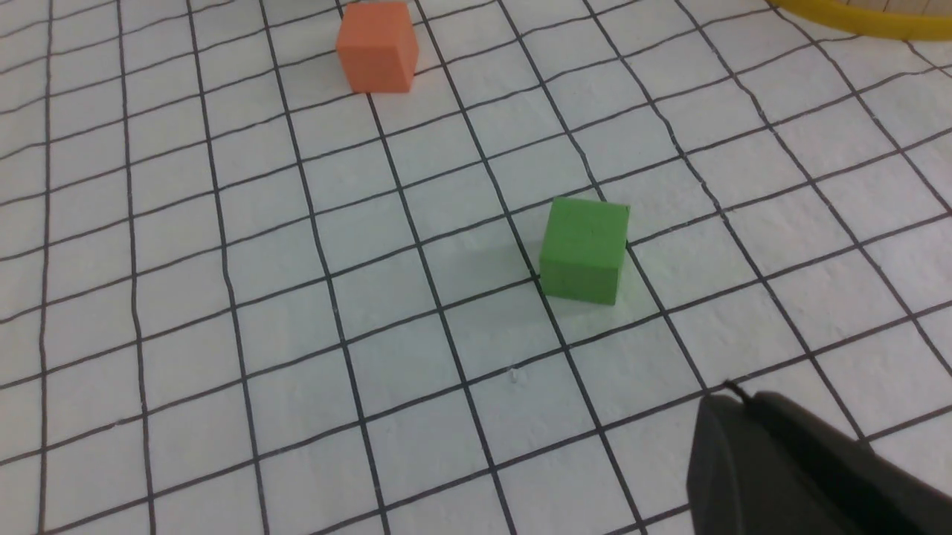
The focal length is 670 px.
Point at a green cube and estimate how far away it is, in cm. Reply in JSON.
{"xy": [586, 249], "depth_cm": 28.4}
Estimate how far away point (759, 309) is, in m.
0.297
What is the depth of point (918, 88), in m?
0.346
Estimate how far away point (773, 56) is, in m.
0.369
